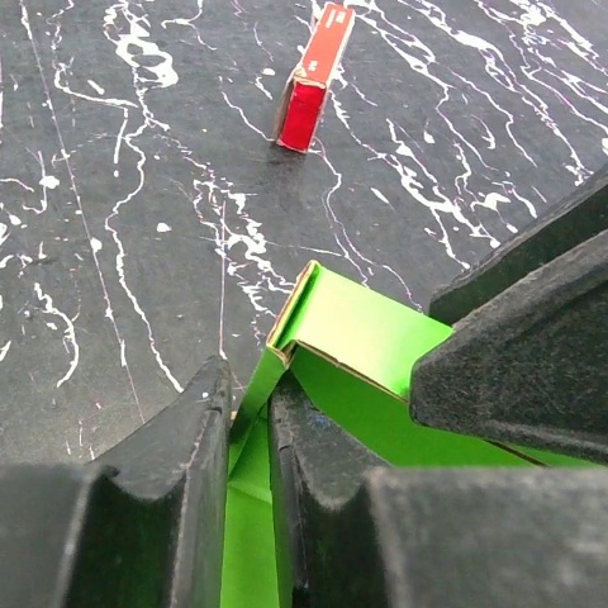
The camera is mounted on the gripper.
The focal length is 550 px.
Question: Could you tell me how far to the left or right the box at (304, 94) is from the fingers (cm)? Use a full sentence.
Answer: The horizontal offset in the image from the tool tip to the box at (304, 94) is 2.3 centimetres right.

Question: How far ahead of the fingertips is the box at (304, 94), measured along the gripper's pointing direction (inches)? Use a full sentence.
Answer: Measured along the approach axis, the fingertips are short of the box at (304, 94) by 5.4 inches.

